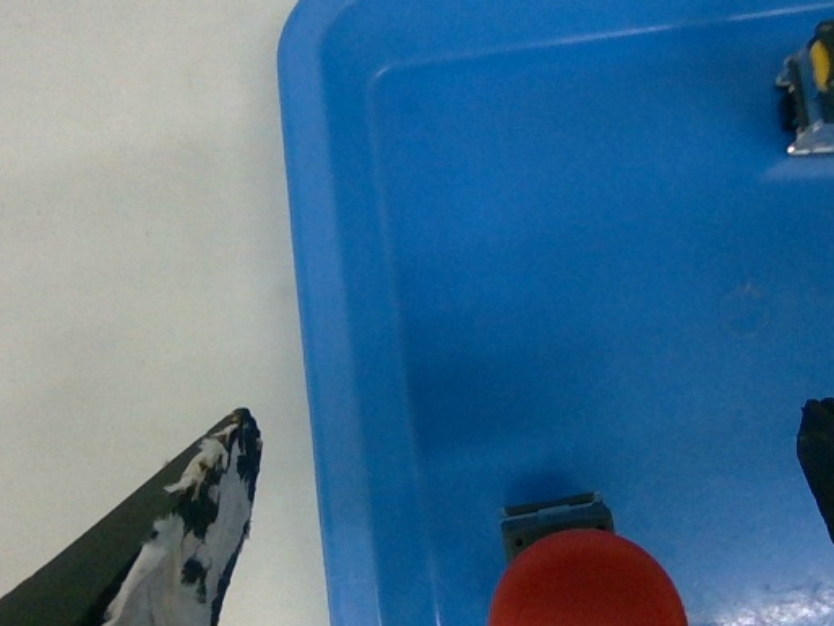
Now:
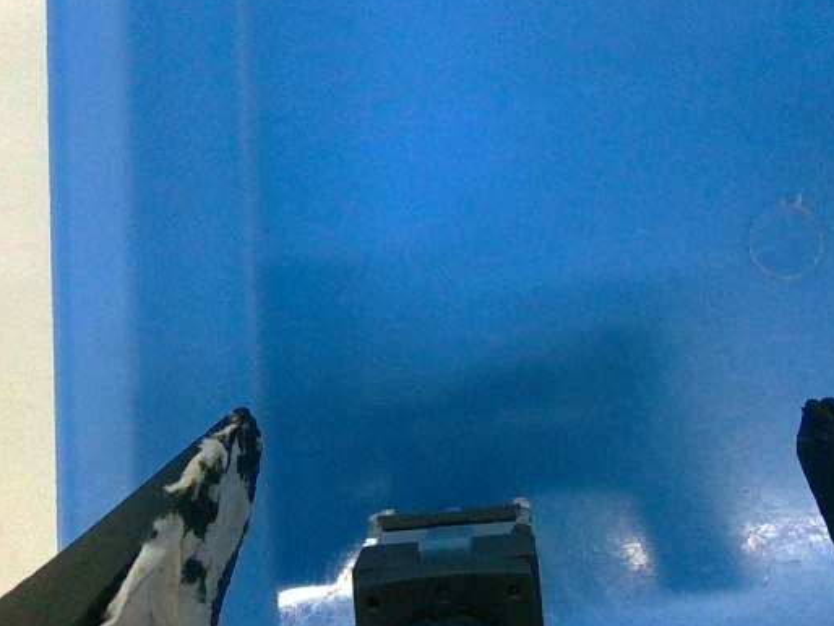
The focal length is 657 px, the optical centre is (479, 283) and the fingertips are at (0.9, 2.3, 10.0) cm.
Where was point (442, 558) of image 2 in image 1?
[554, 517]
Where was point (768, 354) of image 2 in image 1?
[742, 387]
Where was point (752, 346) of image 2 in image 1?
[730, 382]
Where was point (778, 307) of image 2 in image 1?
[744, 354]
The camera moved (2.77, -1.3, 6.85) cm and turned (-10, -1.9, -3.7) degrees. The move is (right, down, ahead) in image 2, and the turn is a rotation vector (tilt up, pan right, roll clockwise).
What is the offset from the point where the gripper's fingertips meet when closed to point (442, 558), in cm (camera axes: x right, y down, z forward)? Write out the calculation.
In image 1: (554, 517)
Lens distortion: small
Corrected for the turn = (554, 517) rotated by (10, 1.9, 3.7) degrees = (561, 400)
Disparity in y = 400 - 558 = -158 px
Pixels from centre = 400 - 283 = 117 px
Depth = (focal length × move down - pixels from centre × move ahead) / disparity = (657 × (-1.3) - 117 × 6.85) / (-158) = (-854.1 - 801.45) / (-158) = -1655.55 / (-158) = 10.5 cm
Right of the camera = (x - centre x) × depth / focal length = (442 - 479) × 10.5 / 657 = -0.6 cm
Down from the camera = (y - centre y) × depth / focal length = (558 - 283) × 10.5 / 657 = 4.4 cm
From the fingertips = (right, down, depth) - fingertips = (-0.6, 4.4, 10.5) - (0.9, 2.3, 10.0) = (-1.5, 2.1, 0.5) cm
Between the fingers? no
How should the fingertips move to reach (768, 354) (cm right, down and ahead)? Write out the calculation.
In image 1: (742, 387)
Lens distortion: small
Corrected for the turn = (742, 387) rotated by (10, 1.9, 3.7) degrees = (760, 290)
Disparity in y = 290 - 354 = -64 px
Pixels from centre = 290 - 283 = 7 px
Depth = (focal length × move down - pixels from centre × move ahead) / disparity = (657 × (-1.3) - 7 × 6.85) / (-64) = (-854.1 - 47.95) / (-64) = -902.05 / (-64) = 14.1 cm
Right of the camera = (x - centre x) × depth / focal length = (768 - 479) × 14.1 / 657 = 6.2 cm
Down from the camera = (y - centre y) × depth / focal length = (354 - 283) × 14.1 / 657 = 1.5 cm
From the fingertips = (right, down, depth) - fingertips = (6.2, 1.5, 14.1) - (0.9, 2.3, 10.0) = (5.3, -0.8, 4.1) cm
Between the fingers? no
